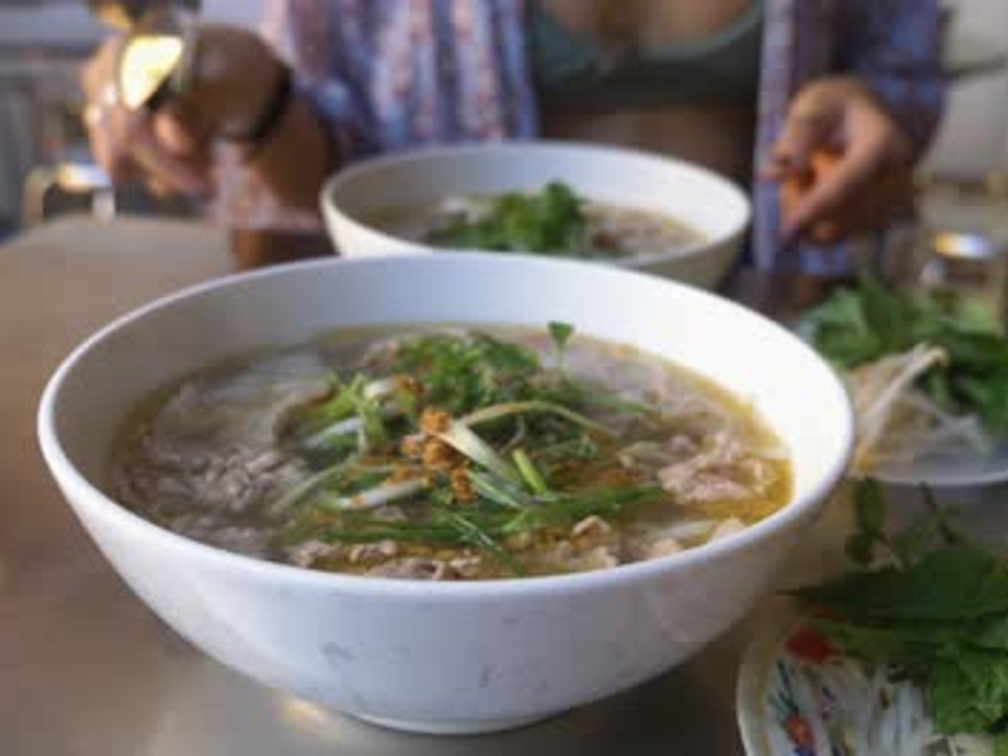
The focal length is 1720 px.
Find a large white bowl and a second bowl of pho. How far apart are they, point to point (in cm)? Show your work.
Large white bowl: pixel (422, 617), depth ≈ 42.3 cm
Second bowl of pho: pixel (545, 207), depth ≈ 72.4 cm
Gap in the image plane ≈ 13.2 cm
Depth gap = 72.4 - 42.3 = 30.1 cm
Total distance = √(gap in the image plane² + depth gap²) = √(13.2² + 30.1²) = 32.9 cm
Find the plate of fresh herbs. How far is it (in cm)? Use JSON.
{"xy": [940, 388], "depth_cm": 68.5}
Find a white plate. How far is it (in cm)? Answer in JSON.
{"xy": [980, 465], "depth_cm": 65.8}
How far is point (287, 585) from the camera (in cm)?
42.2
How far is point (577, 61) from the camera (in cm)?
98.3
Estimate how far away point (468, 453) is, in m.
0.515
